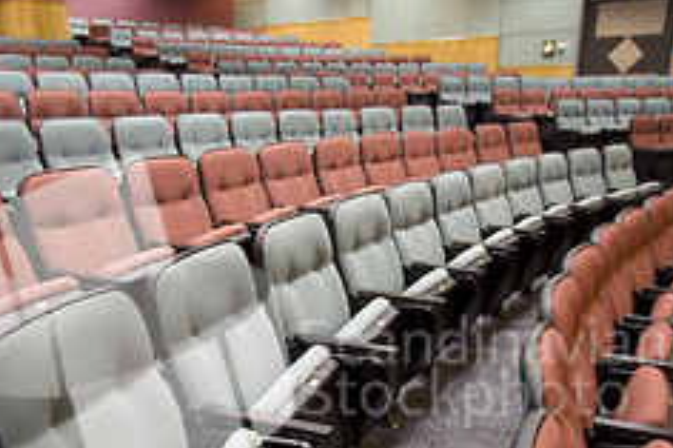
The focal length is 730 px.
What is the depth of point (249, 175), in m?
3.568
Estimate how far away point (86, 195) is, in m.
2.716
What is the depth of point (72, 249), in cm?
260.6
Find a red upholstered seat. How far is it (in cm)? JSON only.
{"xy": [84, 224], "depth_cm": 269.7}
